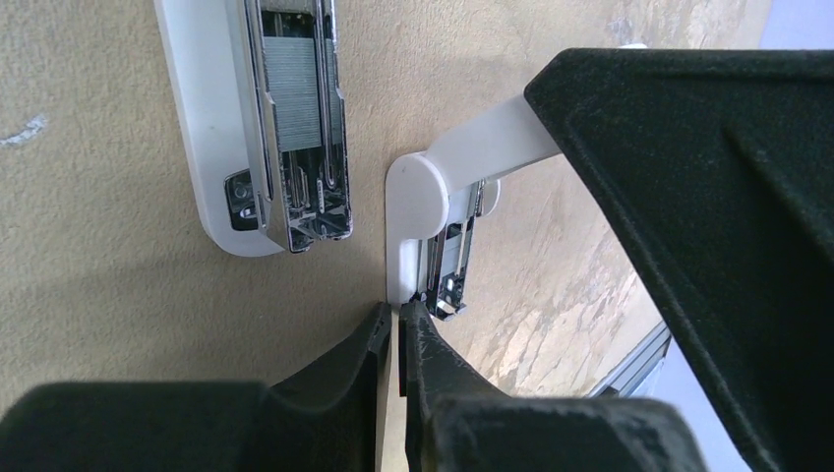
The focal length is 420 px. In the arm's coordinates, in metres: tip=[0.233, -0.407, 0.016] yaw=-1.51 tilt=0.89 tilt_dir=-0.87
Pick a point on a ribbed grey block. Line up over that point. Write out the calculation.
Ribbed grey block: at (290, 88)
Spot straight below the gripper: (386, 303)
Offset right in the image ≈ -0.048 m
Offset up in the image ≈ 0.073 m
Image right, in the arm's axes = (cos(yaw), sin(yaw)) = (cos(-1.51), sin(-1.51)) = (0.061, -0.998)
Image up, in the arm's axes = (-sin(yaw), cos(yaw)) = (0.998, 0.061)
Move = offset right · image right + offset up · image up = -0.048 · (0.061, -0.998) + 0.073 · (0.998, 0.061) = (0.070, 0.052) m
Target = tip + move = (0.233, -0.407) + (0.070, 0.052) = (0.303, -0.355) m
Length of the move = √(0.070² + 0.052²) = 0.087 m
Lined up to begin with (within 0.02 m)? 0.087 ≥ 0.02, so no
